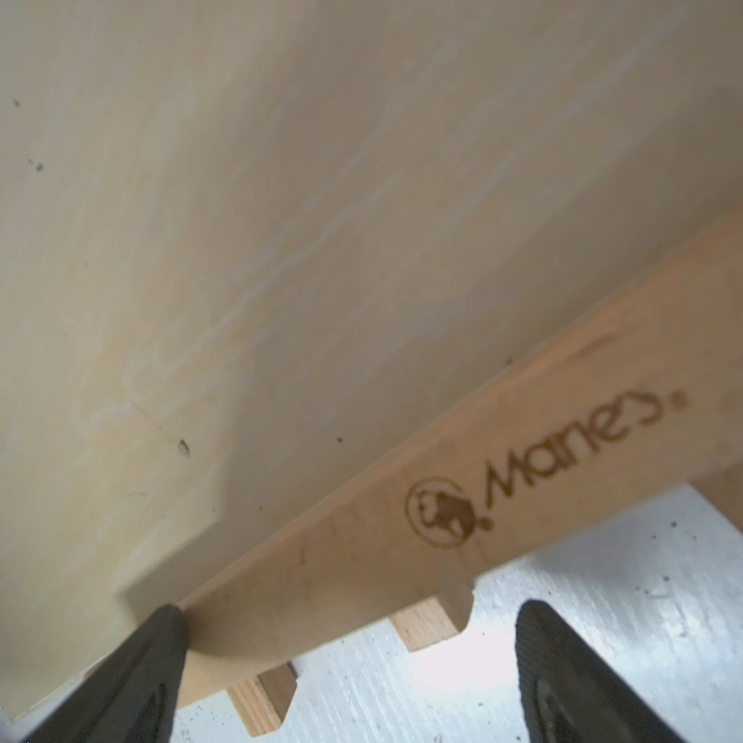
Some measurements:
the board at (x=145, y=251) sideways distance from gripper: 4.8 cm to the left
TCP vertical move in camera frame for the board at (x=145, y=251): Up
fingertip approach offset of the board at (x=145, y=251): 4.4 cm
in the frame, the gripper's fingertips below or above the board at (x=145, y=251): Below
